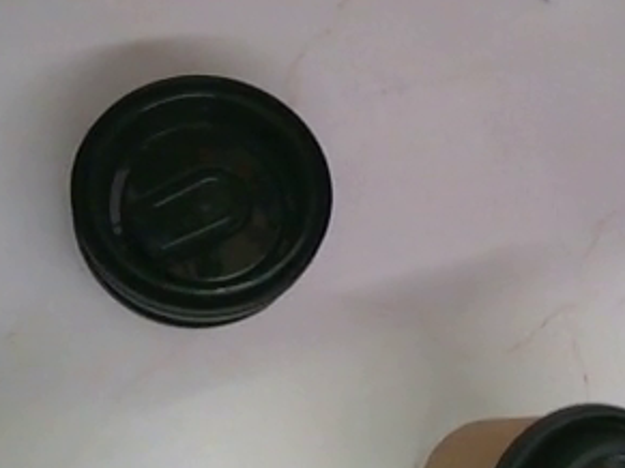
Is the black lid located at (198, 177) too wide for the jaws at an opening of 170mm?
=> no
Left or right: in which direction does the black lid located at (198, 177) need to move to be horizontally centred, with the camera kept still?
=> right
